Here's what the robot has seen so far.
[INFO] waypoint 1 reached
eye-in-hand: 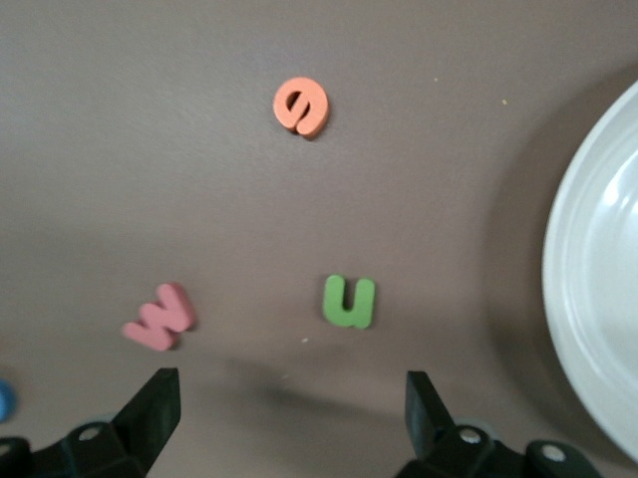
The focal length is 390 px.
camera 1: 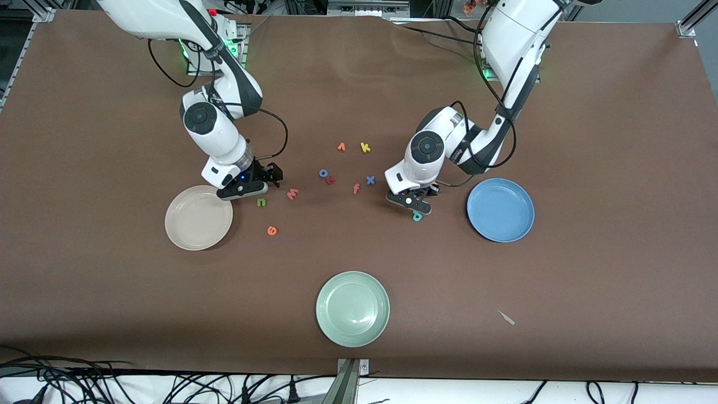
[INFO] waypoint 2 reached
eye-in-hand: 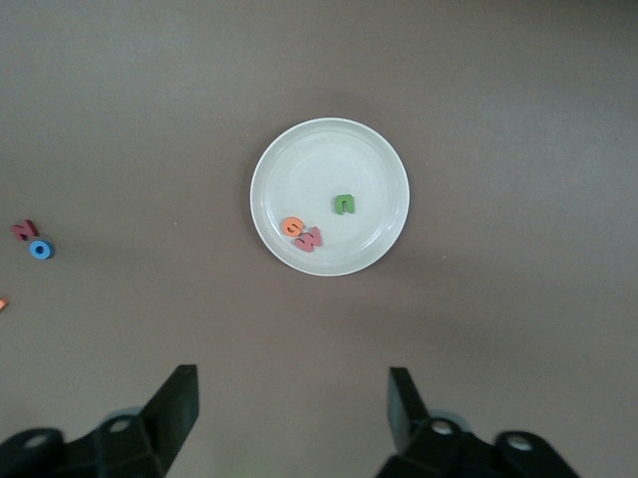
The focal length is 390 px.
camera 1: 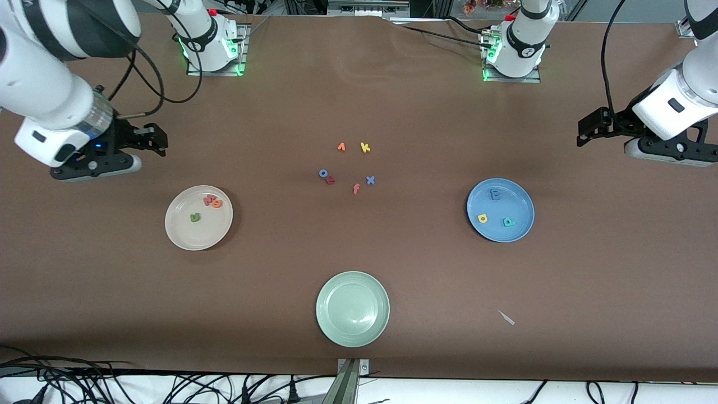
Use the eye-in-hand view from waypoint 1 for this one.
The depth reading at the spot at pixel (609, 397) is 17 centimeters.
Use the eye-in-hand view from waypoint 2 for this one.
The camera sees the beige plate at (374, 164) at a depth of 49 centimeters.
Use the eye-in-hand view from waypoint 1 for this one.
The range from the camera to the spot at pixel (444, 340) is 19 centimeters.
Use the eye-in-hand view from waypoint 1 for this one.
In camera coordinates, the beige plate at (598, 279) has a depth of 17 centimeters.
